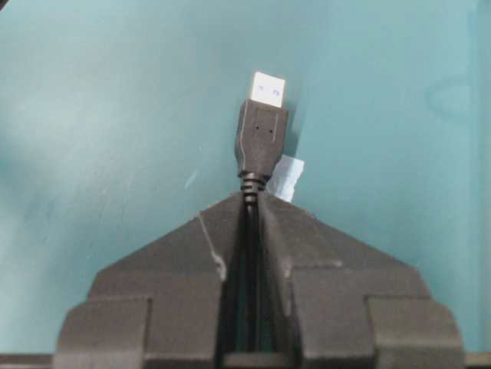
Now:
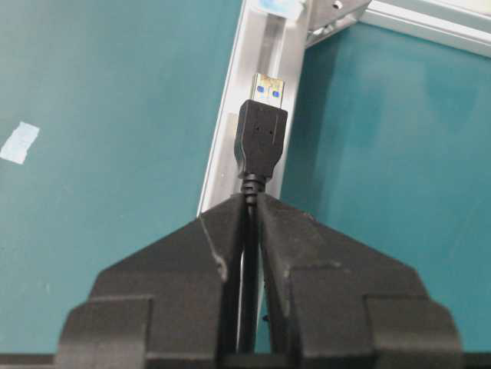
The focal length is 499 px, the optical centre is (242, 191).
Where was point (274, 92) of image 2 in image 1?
moved
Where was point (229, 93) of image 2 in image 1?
out of view
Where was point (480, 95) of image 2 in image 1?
out of view
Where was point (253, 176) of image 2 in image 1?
moved
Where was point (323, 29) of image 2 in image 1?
out of view
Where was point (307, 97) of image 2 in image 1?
out of view
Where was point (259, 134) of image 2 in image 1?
moved
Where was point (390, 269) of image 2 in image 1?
on the gripper
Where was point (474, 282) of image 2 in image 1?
out of view
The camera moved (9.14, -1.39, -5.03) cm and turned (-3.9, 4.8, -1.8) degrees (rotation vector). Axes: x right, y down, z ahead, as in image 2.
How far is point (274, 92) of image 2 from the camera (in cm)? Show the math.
In image 1: it moved, so can't triangulate
Depth ≈ 16.2 cm
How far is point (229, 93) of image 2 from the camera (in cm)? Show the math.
In image 1: out of view, so can't triangulate
Depth ≈ 20.7 cm
